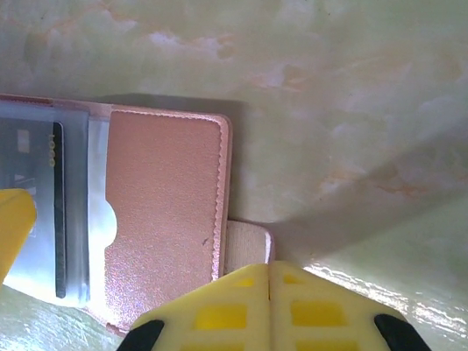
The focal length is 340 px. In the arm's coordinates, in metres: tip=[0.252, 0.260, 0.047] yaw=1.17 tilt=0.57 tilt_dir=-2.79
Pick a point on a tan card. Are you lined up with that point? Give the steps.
Tan card: pixel (249, 243)
Where the gripper would land: (306, 242)
Offset right in the picture: about -0.023 m
Offset up in the picture: about -0.003 m
Picture right, in the arm's axes = (cos(yaw), sin(yaw)) = (cos(1.17), sin(1.17)) = (0.390, 0.921)
Picture up, in the arm's axes = (-sin(yaw), cos(yaw)) = (-0.921, 0.390)
Move = offset right * picture right + offset up * picture up = -0.023 * (0.390, 0.921) + (-0.003) * (-0.921, 0.390) = (-0.006, -0.022) m
Target = tip + move = (0.252, 0.260) + (-0.006, -0.022) = (0.246, 0.238) m
Distance to move = sqrt((-0.006)^2 + (-0.022)^2) = 0.023 m
Lined up (within 0.02 m)? 0.023 >= 0.02, so no
